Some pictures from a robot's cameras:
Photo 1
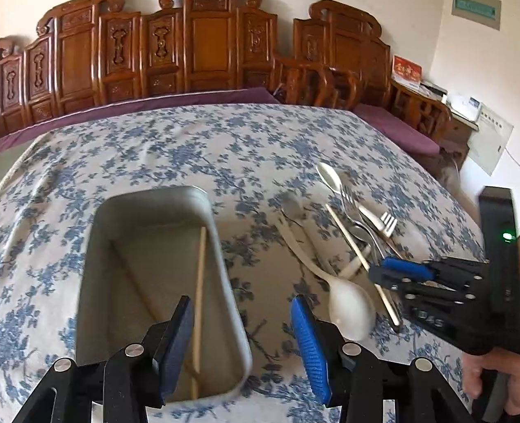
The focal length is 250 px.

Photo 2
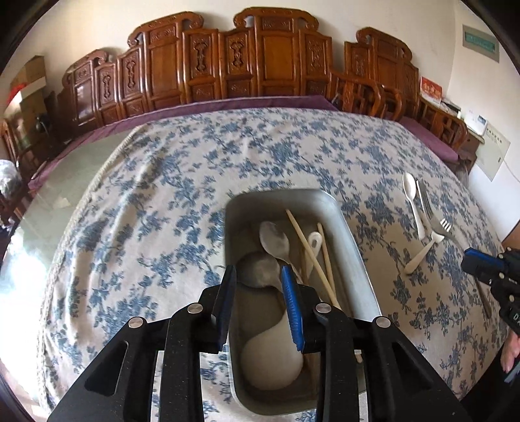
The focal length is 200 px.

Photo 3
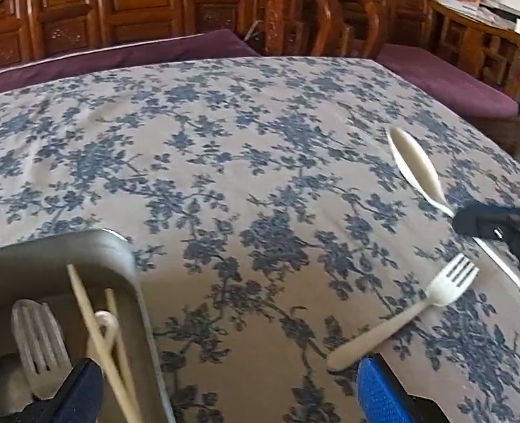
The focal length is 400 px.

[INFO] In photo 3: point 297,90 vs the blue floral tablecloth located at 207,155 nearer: blue floral tablecloth located at 207,155
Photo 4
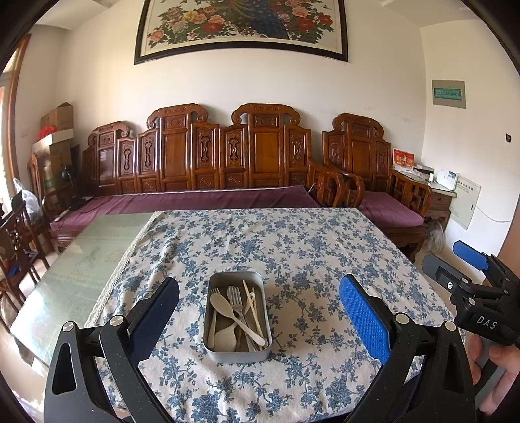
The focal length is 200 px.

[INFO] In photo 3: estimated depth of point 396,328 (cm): 25.3
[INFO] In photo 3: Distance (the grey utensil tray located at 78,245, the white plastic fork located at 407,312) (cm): 22.6
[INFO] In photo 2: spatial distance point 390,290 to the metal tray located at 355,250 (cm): 8.9
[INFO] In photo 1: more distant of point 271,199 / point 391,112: point 391,112
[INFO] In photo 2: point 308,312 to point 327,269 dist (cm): 14.1
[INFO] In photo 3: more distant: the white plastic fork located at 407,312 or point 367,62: point 367,62
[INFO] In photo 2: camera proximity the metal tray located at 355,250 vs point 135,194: metal tray located at 355,250
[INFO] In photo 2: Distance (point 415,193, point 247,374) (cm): 40.6
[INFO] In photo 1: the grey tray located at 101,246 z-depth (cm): 21.6
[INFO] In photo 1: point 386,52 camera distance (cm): 129.2
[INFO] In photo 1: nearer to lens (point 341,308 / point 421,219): point 341,308
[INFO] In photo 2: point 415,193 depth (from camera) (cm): 30.5
